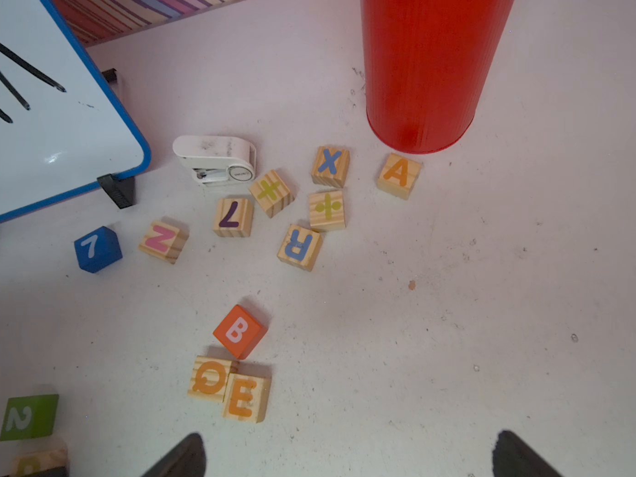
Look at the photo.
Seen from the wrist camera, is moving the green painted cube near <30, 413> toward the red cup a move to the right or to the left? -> right
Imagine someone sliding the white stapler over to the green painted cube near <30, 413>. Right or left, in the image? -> left
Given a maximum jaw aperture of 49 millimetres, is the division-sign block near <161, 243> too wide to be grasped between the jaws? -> no
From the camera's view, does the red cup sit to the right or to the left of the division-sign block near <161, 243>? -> right
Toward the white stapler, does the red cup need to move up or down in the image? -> down
